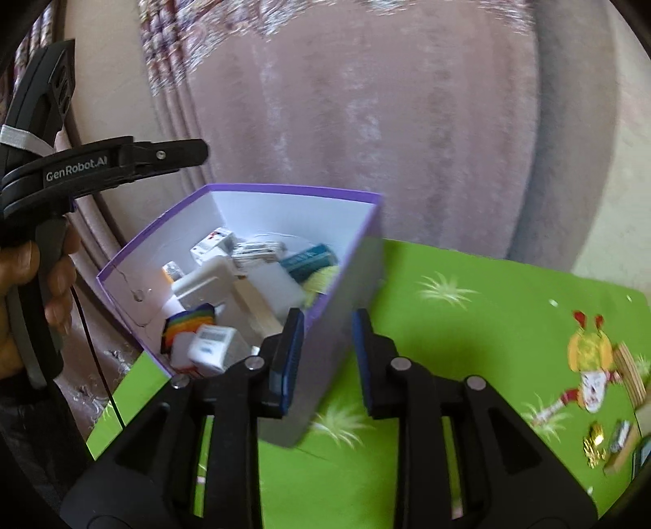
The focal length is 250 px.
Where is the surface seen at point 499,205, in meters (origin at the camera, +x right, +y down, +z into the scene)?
(0.366, -0.106, 0.437)

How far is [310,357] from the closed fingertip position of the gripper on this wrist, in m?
0.046

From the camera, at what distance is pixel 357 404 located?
0.201 m

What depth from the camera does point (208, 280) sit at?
0.290 meters

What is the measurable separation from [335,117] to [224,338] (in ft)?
1.616

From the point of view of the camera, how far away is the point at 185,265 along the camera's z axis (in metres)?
0.360

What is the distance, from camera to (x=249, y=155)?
61.7cm

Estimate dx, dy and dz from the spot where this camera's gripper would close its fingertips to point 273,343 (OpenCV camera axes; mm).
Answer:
(-22, -2, -36)

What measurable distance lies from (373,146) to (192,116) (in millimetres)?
515

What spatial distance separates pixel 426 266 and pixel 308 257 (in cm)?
15.6

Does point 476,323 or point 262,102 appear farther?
point 262,102

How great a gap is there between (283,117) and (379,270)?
443mm

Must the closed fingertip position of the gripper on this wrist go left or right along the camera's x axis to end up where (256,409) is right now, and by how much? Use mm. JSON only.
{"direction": "left", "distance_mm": 22}

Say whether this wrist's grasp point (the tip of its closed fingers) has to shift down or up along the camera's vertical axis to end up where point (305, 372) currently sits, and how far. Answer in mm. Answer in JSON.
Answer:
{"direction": "down", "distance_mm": 44}

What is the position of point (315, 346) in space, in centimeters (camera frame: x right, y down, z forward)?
(-0.8, 6.2, 16.3)

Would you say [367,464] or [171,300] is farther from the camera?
[171,300]

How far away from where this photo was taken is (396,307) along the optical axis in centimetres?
27.9

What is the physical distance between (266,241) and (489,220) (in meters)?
0.467

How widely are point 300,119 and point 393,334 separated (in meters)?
0.483

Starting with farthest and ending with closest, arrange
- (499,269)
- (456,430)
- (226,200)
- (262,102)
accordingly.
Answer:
(262,102), (226,200), (499,269), (456,430)

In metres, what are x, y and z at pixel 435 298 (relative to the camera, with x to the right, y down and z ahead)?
(0.129, 0.052, 0.278)

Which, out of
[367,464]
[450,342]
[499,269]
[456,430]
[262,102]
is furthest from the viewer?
[262,102]

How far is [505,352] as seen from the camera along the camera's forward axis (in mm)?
204

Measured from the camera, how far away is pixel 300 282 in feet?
0.999

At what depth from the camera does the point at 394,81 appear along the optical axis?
1.223 ft

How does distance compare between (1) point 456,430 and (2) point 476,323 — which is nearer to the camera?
(1) point 456,430

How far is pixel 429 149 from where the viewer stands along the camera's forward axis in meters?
0.434
